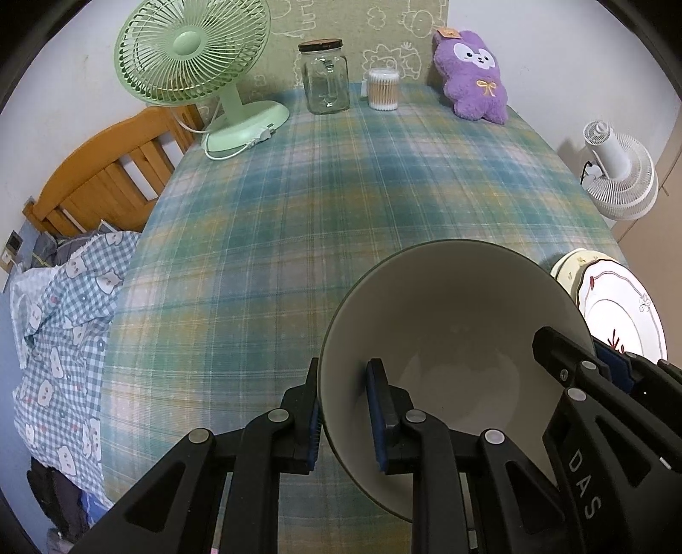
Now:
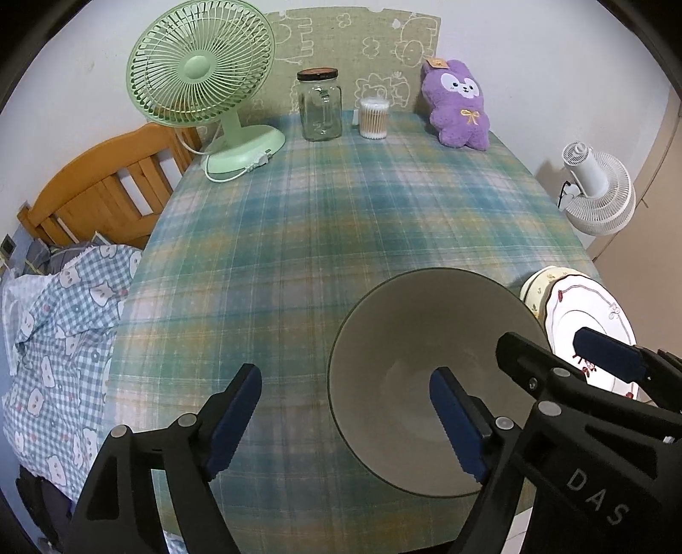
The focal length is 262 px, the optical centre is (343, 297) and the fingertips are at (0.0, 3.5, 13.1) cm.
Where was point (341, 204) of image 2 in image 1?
[348, 177]
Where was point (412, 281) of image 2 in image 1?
[428, 253]
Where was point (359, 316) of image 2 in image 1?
[364, 294]
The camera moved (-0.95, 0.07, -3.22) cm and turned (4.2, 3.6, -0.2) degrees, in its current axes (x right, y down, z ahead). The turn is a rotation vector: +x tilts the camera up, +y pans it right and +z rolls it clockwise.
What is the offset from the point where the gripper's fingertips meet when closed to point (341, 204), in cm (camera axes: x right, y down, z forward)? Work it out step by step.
Match in image 1: (348, 177)
Lens distortion: small
Corrected for the turn = (348, 177) rotated by (-4.2, -3.6, 0.2) degrees = (332, 199)
Shift in x = 332 - 341 = -9 px, too small to triangulate
Estimated depth ≈ 33.1 cm
Right of the camera ≈ -0.3 cm
Down from the camera ≈ -12.3 cm
From the fingertips = (right, down, depth) - fingertips = (-0.3, -12.3, 33.1) - (0.0, 3.5, 13.1) = (-0.3, -15.8, 20.0) cm
Is that point where the fingertips would close? no
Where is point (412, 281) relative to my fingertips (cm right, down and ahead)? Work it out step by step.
Match in image 1: (428, 253)
Lens distortion: small
Corrected for the turn = (428, 253) rotated by (-4.2, -3.6, 0.2) degrees = (410, 273)
Shift in y = 273 - 281 = -8 px, too small to triangulate
Estimated depth ≈ 14.8 cm
Right of the camera = (x - centre x) · depth / focal length = (412 - 343) · 14.8 / 262 = 3.9 cm
Down from the camera = (y - centre y) · depth / focal length = (281 - 297) · 14.8 / 262 = -0.9 cm
From the fingertips = (right, down, depth) - fingertips = (3.9, -0.9, 14.8) - (0.0, 3.5, 13.1) = (3.9, -4.4, 1.7) cm
Is that point where the fingertips would close? no
